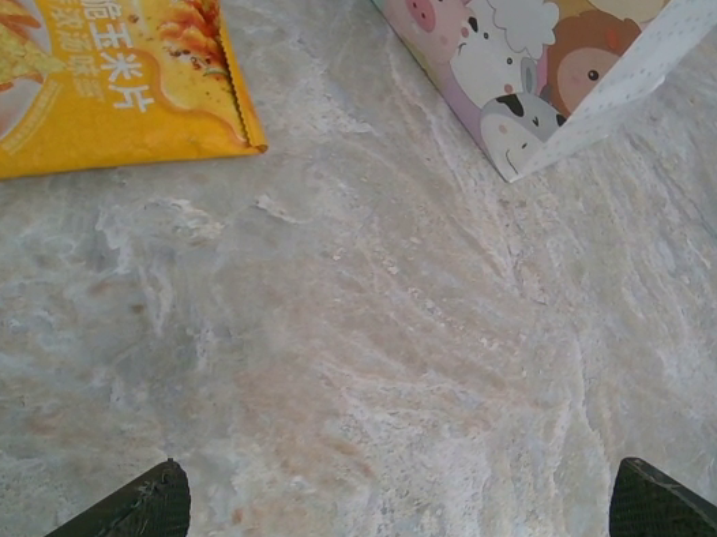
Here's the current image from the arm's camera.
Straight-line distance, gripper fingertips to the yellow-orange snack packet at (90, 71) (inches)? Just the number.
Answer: 9.3
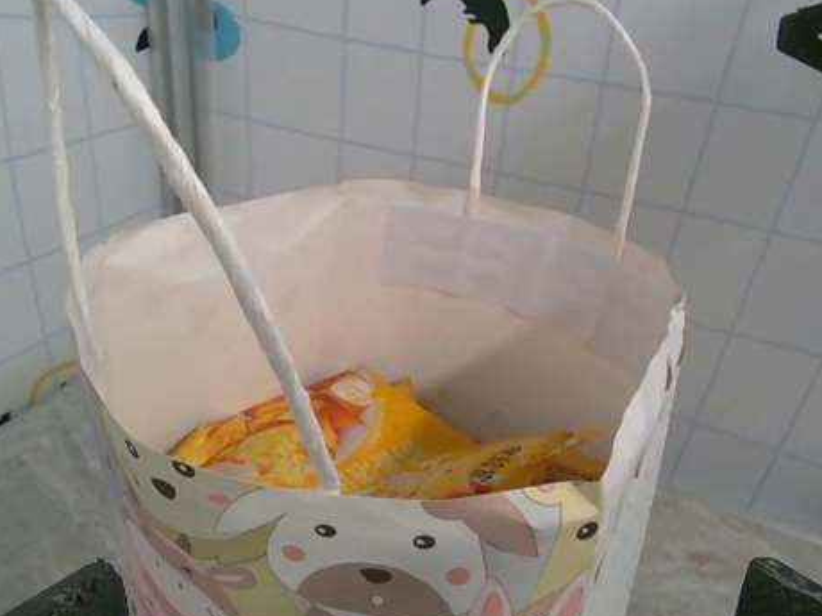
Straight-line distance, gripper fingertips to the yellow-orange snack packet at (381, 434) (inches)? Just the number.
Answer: 8.4
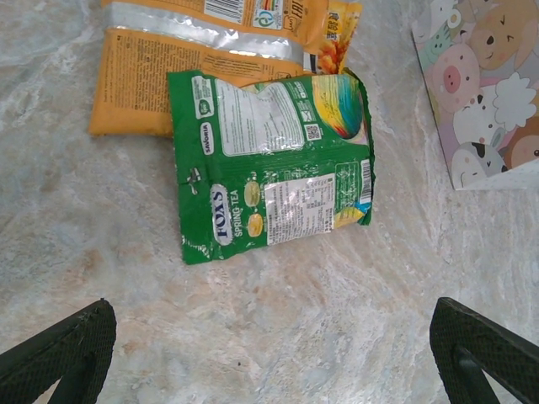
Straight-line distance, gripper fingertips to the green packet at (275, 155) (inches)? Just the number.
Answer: 5.9
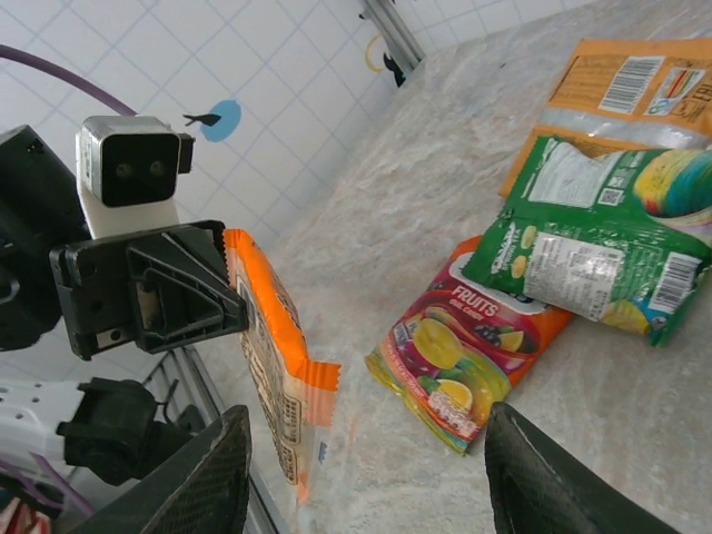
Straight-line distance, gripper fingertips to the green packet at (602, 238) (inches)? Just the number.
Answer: 9.9
